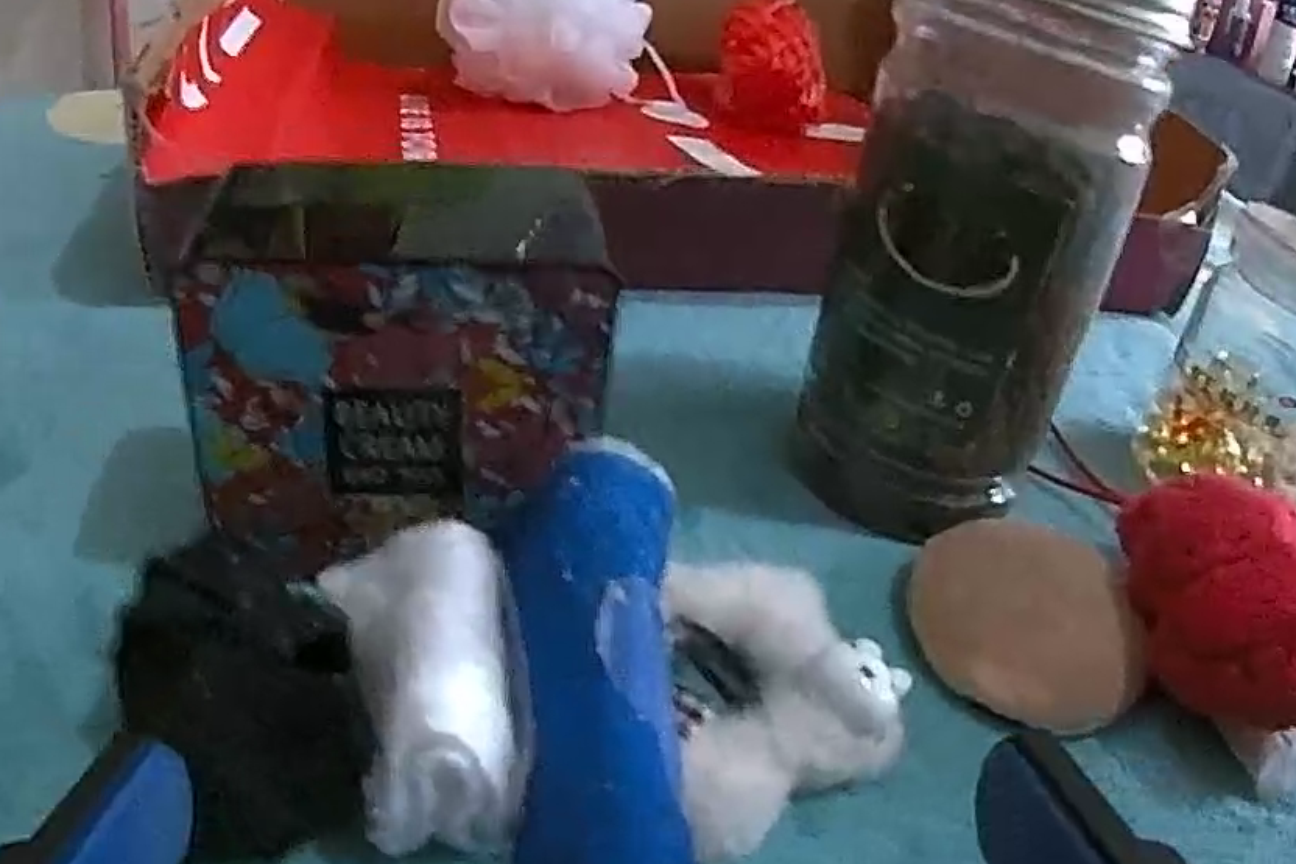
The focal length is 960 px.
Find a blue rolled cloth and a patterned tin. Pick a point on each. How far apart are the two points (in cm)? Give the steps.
Blue rolled cloth: pixel (603, 709), depth ~ 12.2 cm
Patterned tin: pixel (397, 357), depth ~ 14.3 cm
Difference in the image plane ~ 5.7 cm
Depth difference = 14.3 - 12.2 = 2.1 cm
Straight-line distance = sqrt(difference in the image plane**2 + depth difference**2) = sqrt(5.7**2 + 2.1**2) = 6.1 cm
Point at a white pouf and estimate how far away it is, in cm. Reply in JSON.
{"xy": [545, 25], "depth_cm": 37.1}
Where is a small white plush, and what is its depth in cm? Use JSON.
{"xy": [788, 702], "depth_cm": 14.2}
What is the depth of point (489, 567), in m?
0.140
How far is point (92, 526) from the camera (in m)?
0.174
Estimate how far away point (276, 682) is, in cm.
11.8
